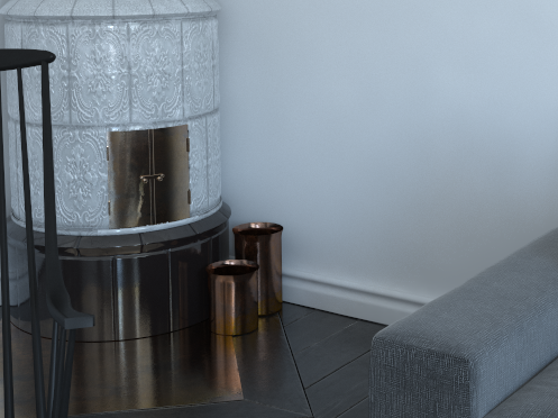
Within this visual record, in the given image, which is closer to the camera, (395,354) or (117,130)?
(395,354)

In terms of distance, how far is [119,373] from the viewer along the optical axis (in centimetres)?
302

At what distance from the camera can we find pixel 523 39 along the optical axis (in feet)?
9.24

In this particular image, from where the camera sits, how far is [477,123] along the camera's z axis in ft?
9.74

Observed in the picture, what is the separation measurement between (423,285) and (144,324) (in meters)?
0.90

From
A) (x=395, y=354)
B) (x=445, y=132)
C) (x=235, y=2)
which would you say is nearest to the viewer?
(x=395, y=354)

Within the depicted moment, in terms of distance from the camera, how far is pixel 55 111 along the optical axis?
3.14 meters

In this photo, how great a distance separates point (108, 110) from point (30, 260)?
1169mm

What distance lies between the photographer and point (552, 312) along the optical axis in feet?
6.81

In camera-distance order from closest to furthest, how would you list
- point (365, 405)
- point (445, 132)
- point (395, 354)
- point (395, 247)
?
point (395, 354) < point (365, 405) < point (445, 132) < point (395, 247)

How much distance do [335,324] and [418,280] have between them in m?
0.32

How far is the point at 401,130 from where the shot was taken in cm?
315

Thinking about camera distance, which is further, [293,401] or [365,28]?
[365,28]

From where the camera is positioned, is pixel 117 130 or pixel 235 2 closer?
pixel 117 130

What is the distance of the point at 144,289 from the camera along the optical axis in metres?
3.25

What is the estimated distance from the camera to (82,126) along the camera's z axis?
3.13 metres

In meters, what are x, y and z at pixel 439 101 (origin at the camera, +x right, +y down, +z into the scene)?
(0.50, -0.33, 3.04)

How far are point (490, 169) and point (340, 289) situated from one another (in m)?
0.72

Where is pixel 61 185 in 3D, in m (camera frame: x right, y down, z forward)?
(-0.68, -0.08, 3.19)

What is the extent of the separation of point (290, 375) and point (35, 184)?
1019 mm

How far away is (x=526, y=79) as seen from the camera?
9.31ft

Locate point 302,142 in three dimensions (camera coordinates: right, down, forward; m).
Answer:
(0.08, -0.23, 3.40)

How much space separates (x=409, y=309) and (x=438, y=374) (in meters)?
1.41
